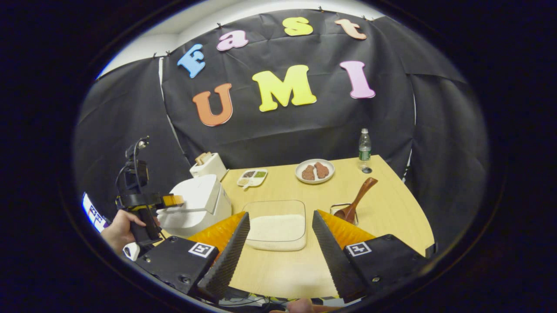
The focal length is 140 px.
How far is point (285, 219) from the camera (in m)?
0.45
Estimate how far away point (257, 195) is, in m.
0.64
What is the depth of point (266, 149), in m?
0.93
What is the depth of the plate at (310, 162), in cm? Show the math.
True size: about 20.6 cm
Edge pixels: (295, 171), (334, 171)
Size in the image = 334 - 295 = 39 px
Distance = focal length * true size / size in the image = 140 * 20.6 / 39 = 73.9 cm
